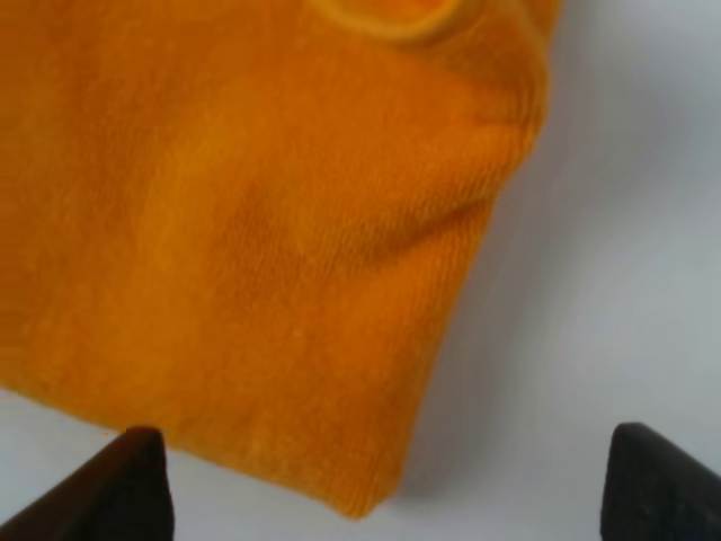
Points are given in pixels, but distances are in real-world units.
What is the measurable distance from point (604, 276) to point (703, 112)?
5.1 centimetres

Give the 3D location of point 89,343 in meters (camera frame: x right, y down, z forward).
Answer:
(-0.069, 0.018, 0.173)

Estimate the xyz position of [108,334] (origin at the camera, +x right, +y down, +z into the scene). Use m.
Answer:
(-0.063, 0.015, 0.172)

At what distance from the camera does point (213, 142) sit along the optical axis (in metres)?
0.167

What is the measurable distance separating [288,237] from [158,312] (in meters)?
0.038

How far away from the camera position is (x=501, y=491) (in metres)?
0.196

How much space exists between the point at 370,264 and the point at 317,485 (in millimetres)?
56

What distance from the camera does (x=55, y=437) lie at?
201 mm

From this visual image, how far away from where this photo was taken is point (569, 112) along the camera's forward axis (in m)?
0.187

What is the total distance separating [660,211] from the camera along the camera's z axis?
188 millimetres

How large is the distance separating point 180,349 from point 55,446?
0.066 meters

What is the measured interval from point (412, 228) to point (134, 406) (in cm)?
8.1

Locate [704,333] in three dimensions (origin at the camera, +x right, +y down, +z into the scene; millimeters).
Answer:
(95, 17, 193)

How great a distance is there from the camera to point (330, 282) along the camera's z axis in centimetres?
16.3

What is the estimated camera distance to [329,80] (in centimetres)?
16.5

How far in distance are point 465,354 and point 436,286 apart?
0.039 metres

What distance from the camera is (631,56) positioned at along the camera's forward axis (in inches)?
7.29

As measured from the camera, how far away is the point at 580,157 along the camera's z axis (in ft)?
0.615
